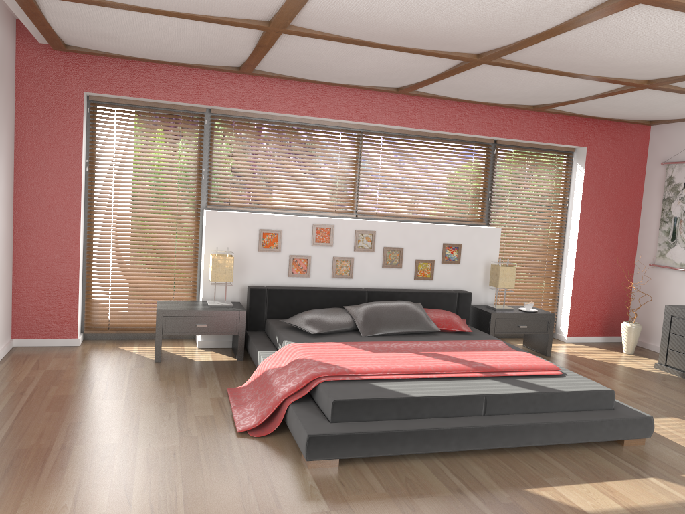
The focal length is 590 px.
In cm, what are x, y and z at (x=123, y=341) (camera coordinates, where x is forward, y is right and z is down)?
(524, -193, 75)

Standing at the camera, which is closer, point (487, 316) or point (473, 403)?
point (473, 403)

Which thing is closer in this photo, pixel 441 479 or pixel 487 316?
pixel 441 479

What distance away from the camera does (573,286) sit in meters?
6.41

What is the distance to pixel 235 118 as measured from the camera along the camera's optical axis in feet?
17.6

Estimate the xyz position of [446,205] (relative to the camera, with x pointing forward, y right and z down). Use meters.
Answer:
(6.13, 1.07, -0.53)

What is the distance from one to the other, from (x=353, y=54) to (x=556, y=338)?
13.6 feet

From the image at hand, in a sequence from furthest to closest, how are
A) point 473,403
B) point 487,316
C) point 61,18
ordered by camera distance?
point 487,316 → point 61,18 → point 473,403

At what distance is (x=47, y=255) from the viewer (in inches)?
191

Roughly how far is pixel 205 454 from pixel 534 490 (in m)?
1.68

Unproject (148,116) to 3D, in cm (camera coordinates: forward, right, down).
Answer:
(519, -170, -123)

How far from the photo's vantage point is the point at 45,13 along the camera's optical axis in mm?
3581

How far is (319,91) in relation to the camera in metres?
5.37

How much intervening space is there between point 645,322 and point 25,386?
5948 mm

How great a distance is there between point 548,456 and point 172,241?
140 inches

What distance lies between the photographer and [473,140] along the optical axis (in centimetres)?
604

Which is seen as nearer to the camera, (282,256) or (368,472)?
(368,472)

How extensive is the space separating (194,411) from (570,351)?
3.99 metres

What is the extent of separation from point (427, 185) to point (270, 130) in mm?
1658

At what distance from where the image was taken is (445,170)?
608 cm

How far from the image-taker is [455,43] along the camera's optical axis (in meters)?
3.53

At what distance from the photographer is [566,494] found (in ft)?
9.63

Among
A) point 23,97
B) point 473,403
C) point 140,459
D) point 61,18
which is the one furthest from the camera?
point 23,97
